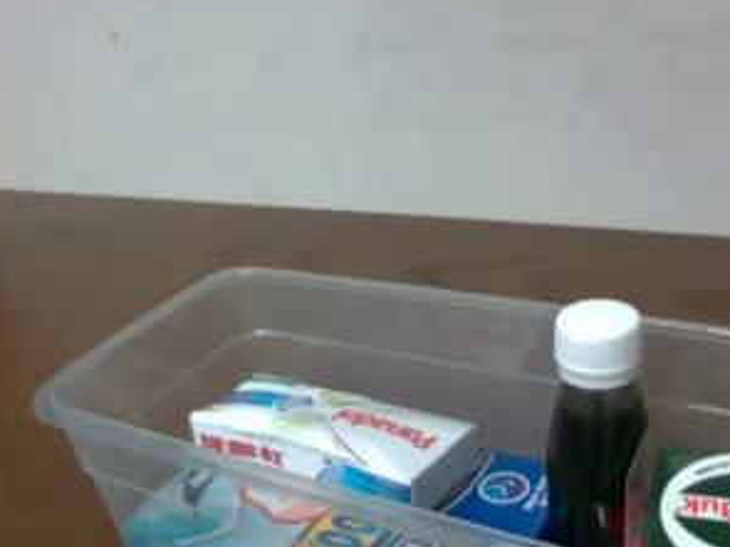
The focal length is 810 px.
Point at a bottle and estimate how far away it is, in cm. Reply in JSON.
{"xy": [600, 412], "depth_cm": 27.8}
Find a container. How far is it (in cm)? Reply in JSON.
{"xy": [429, 350], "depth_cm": 36.2}
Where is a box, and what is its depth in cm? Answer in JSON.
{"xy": [392, 451], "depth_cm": 32.1}
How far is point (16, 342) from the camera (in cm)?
59.0
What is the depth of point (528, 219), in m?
0.65
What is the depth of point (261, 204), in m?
0.78
